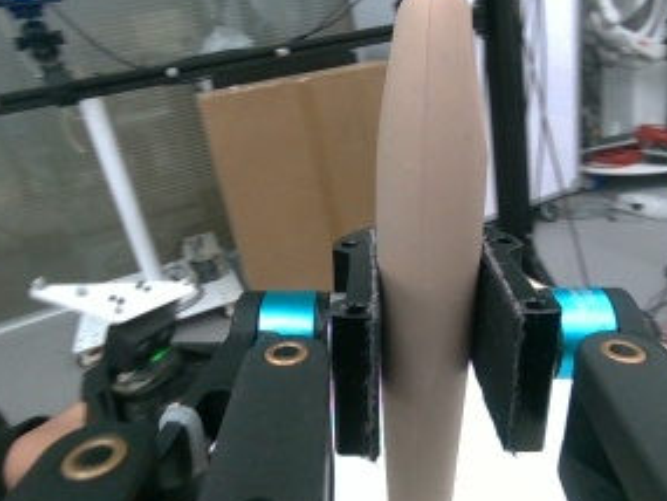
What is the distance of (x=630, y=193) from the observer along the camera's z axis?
2611 millimetres

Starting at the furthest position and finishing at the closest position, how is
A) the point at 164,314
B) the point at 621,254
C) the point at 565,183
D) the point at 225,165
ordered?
the point at 565,183, the point at 621,254, the point at 225,165, the point at 164,314

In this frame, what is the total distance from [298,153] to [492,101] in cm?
77.7

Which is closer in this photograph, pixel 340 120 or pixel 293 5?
pixel 340 120

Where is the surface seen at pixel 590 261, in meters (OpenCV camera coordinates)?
(1.093, 0.044, 2.082)

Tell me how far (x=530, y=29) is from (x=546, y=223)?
0.921 m

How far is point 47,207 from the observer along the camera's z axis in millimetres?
2540

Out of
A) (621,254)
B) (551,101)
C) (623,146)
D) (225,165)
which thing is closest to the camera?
(225,165)

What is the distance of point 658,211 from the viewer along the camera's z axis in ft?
7.690

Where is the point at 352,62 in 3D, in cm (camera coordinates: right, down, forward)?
(8.2, -79.0, 213.1)

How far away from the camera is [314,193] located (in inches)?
78.37

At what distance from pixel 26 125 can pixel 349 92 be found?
1537 mm

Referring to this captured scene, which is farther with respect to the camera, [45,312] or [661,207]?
[45,312]

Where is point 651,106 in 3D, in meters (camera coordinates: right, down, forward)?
(1.821, -0.825, 2.773)

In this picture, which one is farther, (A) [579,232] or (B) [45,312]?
(B) [45,312]

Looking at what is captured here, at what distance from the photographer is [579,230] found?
2.363 metres

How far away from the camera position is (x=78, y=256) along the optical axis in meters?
2.656

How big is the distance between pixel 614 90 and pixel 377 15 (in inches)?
58.25

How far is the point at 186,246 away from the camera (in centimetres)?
241.3

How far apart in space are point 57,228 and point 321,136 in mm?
1495

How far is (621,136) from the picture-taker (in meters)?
2.777

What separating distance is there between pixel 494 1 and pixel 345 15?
4.904 ft

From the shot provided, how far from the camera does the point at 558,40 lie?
2.220 metres
